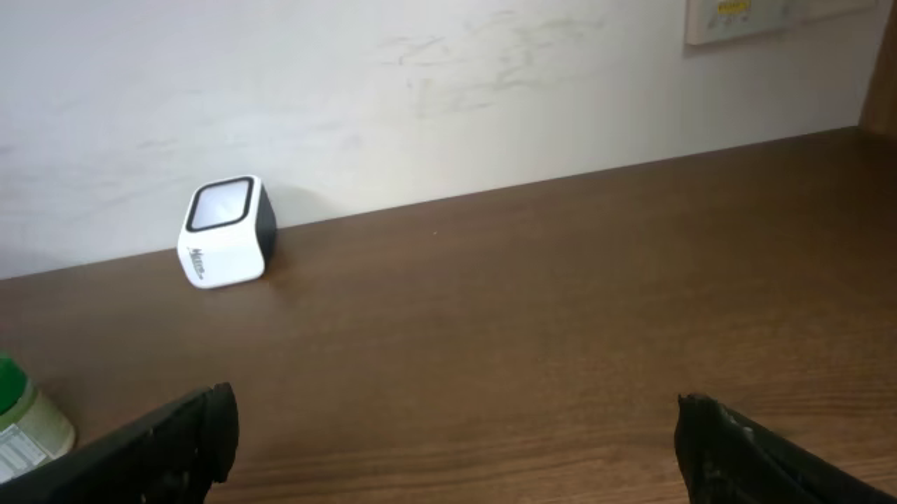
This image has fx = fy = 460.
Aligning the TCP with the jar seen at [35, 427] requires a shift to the left.
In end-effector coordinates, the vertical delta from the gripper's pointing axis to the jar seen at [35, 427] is 169 mm down.
